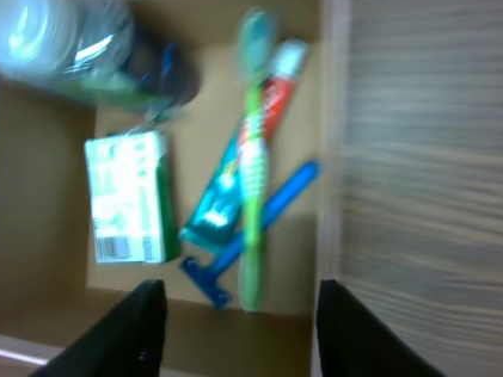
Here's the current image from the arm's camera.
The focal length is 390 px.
Find the gripper displacement, left-right and up-down in the camera view, that aligns it with the bottle seen at (66, 43). -> 0.08 m left, 0.05 m up
Find the gripper displacement, left-right and up-down in the camera view, that aligns it with the green toothbrush seen at (257, 26). -> 0.01 m right, 0.05 m up
On which side, left or right, of the fingers is the toothpaste tube seen at (207, 232)? -> Left
Tell me how much farther the gripper must advance to line up with the toothpaste tube seen at (207, 232). -> Approx. 0.14 m
How far in front of the tool tip does the green toothbrush seen at (257, 26) sit along the gripper's pointing direction, ignoring sideways offset? -> Approx. 0.13 m
